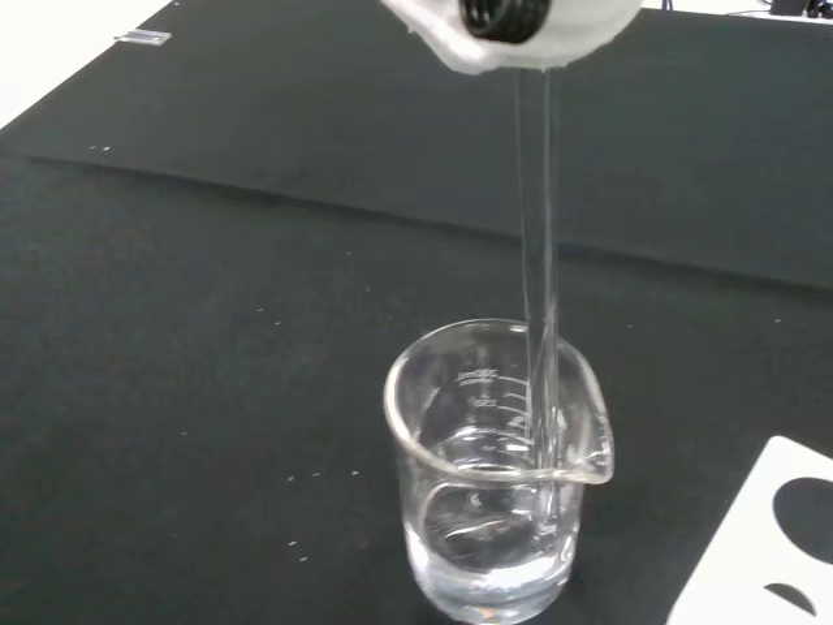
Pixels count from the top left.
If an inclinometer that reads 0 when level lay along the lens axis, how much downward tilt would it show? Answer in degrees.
44
